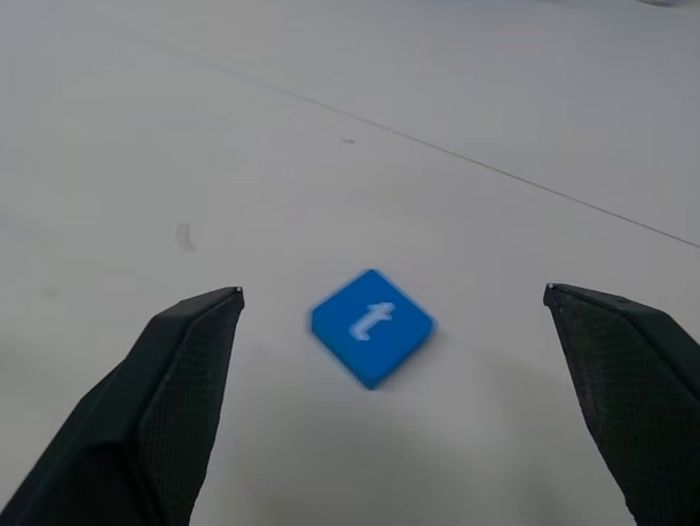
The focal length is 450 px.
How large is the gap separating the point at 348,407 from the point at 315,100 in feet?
0.601

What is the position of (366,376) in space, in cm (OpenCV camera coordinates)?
(0.5, 3.6, 14.6)

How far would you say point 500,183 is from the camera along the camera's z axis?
230mm

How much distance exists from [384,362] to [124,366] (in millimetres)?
96

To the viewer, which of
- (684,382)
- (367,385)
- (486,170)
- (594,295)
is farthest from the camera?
(486,170)

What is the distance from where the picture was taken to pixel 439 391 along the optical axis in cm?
15.4

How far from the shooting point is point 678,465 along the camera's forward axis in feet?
0.206

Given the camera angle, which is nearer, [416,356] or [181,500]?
[181,500]

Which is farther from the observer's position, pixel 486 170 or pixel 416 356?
pixel 486 170

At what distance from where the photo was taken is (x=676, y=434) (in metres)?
0.063

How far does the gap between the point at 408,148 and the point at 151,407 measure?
20.5 cm

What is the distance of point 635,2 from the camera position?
0.417m

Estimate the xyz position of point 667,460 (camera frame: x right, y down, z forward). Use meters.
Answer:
(0.046, 0.029, 0.065)

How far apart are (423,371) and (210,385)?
93 millimetres

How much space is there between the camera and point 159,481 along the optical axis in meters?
0.062

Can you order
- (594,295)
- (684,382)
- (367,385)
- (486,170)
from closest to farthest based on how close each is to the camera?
1. (684,382)
2. (594,295)
3. (367,385)
4. (486,170)

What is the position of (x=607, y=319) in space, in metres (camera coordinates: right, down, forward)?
(0.046, 0.010, 0.080)

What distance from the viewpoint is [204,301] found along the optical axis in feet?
0.283

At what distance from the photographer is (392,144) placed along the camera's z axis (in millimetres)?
241

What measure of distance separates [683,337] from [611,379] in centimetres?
1.4

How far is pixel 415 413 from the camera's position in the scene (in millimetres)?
148

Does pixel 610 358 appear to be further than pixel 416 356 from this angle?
No
